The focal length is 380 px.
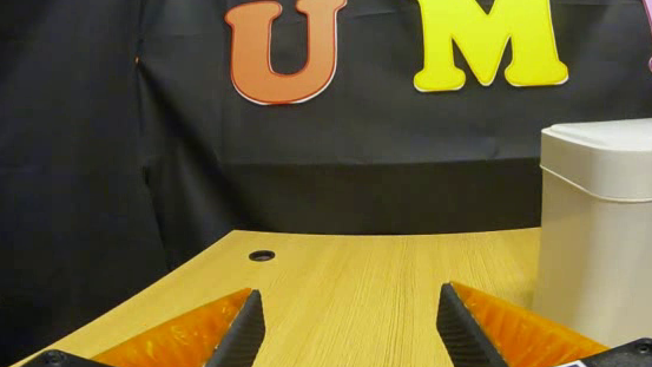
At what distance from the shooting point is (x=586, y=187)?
0.25 meters

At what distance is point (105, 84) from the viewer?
30.24 inches

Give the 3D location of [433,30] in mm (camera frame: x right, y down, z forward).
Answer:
(224, -360, 702)

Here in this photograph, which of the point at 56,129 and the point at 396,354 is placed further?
the point at 56,129

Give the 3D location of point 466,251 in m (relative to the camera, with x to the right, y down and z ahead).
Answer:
(0.253, 0.148, 0.649)

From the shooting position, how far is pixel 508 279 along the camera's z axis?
52.3 cm

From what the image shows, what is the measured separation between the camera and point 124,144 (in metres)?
0.83

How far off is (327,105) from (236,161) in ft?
0.82

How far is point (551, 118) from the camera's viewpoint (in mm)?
678

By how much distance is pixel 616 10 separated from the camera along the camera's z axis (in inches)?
23.11

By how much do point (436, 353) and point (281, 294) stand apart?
0.26 metres

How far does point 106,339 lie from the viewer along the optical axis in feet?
1.30

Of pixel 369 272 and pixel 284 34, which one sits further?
pixel 284 34

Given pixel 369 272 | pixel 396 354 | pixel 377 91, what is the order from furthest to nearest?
pixel 377 91 > pixel 369 272 > pixel 396 354

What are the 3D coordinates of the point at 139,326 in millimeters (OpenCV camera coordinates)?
(-255, 230, 440)

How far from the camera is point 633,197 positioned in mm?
201

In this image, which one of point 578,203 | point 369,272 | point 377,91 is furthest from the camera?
point 377,91

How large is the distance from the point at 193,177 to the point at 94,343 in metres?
0.56

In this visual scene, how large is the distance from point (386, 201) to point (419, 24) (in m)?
0.43

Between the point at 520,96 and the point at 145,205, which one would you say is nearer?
the point at 520,96

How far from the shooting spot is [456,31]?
27.23 inches

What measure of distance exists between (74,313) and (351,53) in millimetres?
929

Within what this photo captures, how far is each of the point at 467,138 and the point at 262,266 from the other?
1.594ft
